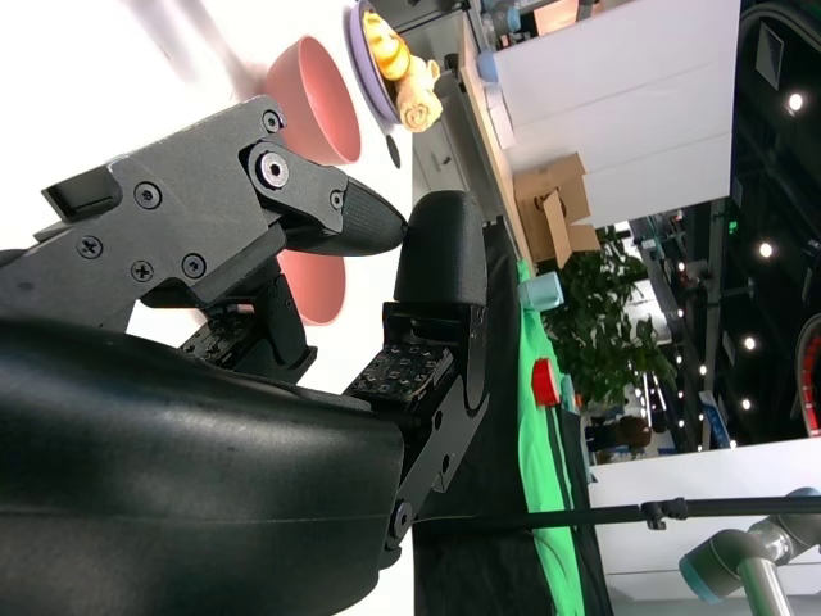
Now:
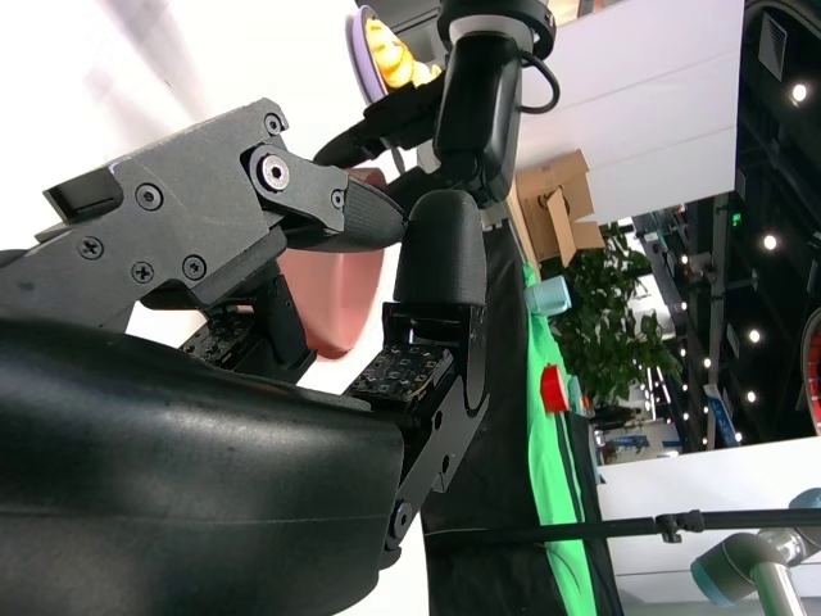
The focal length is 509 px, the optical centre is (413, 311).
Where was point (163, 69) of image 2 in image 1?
[163, 42]
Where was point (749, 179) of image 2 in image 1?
[746, 187]
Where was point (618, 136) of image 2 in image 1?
[615, 140]
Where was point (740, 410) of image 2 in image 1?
[735, 417]
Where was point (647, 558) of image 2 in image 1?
[637, 558]
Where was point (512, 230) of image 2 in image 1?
[507, 228]
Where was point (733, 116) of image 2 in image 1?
[728, 122]
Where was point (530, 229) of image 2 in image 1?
[526, 230]
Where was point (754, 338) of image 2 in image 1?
[750, 345]
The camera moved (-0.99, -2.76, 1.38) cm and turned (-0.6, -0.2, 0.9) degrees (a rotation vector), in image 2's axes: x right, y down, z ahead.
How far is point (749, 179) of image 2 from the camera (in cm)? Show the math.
Match in image 1: (746, 187)
Lens distortion: small
Without the rotation = (746, 187) rotated by (0.6, 0.2, -0.9) degrees = (747, 176)
Disparity in y = 176 − 179 = -3 px, too small to triangulate
Estimated depth ≈ 412.3 cm
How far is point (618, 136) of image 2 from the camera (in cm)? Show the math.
Match in image 1: (615, 140)
Lens distortion: small
Without the rotation = (615, 140) rotated by (0.6, 0.2, -0.9) degrees = (615, 131)
Disparity in y = 131 − 136 = -5 px, too small to triangulate
Estimated depth ≈ 217.3 cm
